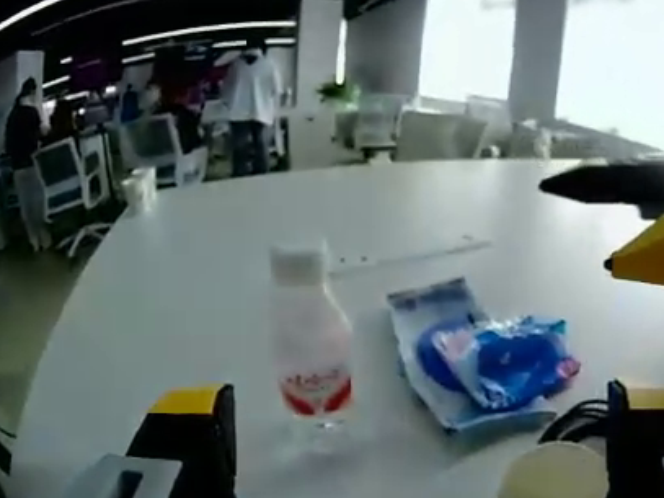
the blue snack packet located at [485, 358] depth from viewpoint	0.271 meters
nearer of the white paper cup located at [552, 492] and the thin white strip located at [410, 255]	the white paper cup
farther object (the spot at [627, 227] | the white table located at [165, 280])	the spot at [627, 227]
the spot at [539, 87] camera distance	2.355 meters
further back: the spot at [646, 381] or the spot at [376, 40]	the spot at [376, 40]
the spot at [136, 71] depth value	4.400 meters
